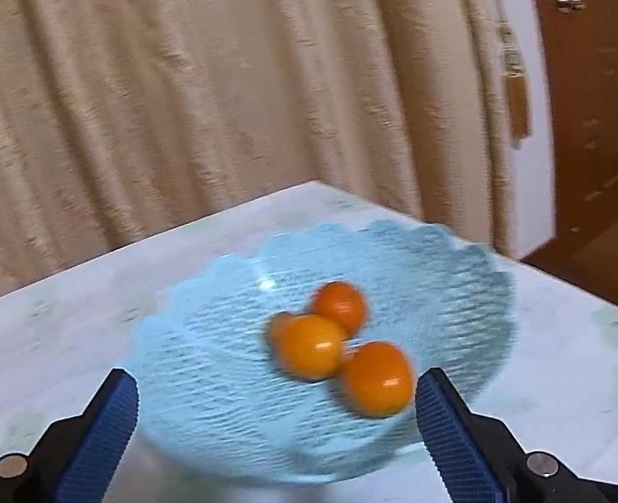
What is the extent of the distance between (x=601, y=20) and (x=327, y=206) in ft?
5.320

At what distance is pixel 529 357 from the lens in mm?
239

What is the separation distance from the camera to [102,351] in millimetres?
350

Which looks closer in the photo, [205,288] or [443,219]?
[205,288]

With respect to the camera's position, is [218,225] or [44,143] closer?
[218,225]

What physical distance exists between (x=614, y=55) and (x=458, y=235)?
127.8 cm

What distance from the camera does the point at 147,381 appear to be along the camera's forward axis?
0.227 meters

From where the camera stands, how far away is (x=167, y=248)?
19.99 inches

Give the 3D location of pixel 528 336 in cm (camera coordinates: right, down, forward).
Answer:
(13.9, 5.2, 25.5)

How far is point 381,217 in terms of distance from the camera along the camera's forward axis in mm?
467

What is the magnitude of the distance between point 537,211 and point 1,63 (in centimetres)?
151.2

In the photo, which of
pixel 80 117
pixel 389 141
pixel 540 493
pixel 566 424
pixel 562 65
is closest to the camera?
pixel 540 493

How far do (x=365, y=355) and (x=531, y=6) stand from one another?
54.00 inches

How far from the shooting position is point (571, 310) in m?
0.264

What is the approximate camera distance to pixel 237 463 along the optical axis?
185 millimetres

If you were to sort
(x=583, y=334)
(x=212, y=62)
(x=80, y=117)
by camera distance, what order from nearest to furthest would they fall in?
(x=583, y=334)
(x=80, y=117)
(x=212, y=62)

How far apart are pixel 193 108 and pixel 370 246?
1.493ft

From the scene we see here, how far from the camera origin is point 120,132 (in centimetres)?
71.4

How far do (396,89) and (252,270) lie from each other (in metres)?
0.626

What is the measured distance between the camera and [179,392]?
9.47 inches

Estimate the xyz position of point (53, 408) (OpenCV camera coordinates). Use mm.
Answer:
(-195, 121, 289)

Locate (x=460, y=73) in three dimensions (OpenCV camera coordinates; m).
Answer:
(0.319, -0.368, 0.843)

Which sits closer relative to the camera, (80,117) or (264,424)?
(264,424)
